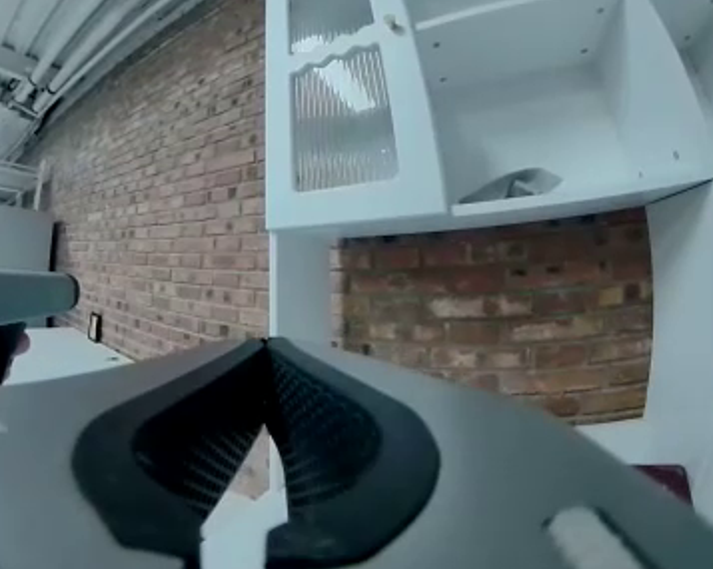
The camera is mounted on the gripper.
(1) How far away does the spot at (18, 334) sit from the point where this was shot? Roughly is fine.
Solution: 12 centimeters
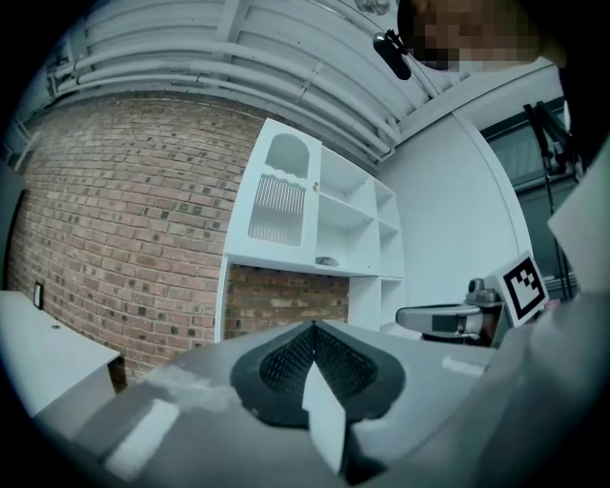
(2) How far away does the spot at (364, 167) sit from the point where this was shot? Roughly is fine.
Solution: 137 centimeters
